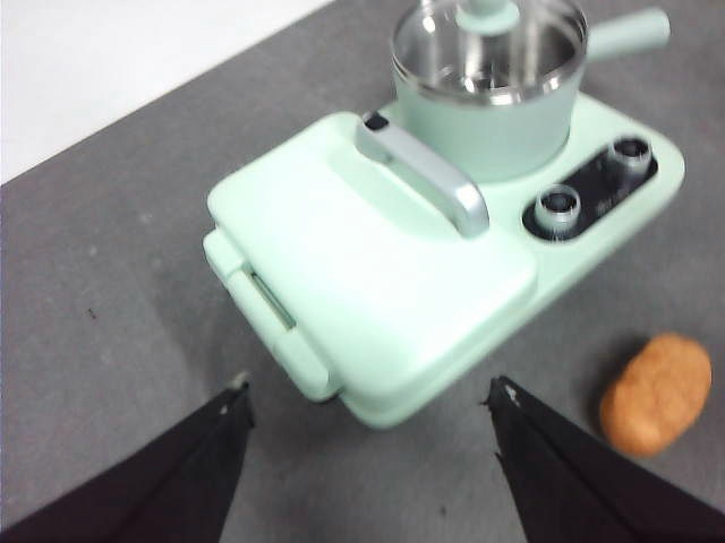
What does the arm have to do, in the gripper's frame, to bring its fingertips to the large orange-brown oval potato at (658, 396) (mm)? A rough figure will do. 189 mm to the right, then 125 mm down, then 186 mm forward
